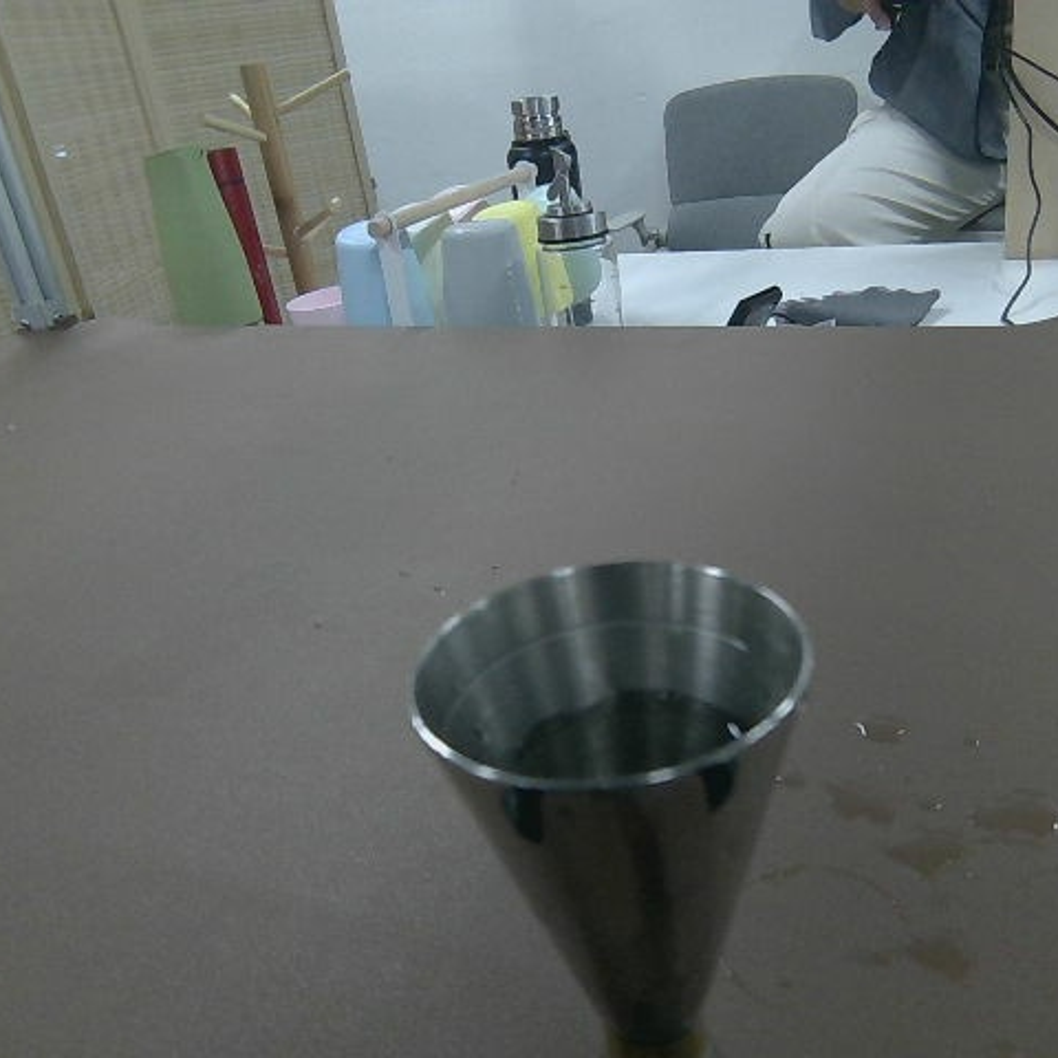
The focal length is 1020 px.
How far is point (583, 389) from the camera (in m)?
0.577
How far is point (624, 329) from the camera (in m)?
0.676
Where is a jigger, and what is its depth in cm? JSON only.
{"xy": [607, 706], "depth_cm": 14.4}
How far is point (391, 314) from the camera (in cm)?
79.7
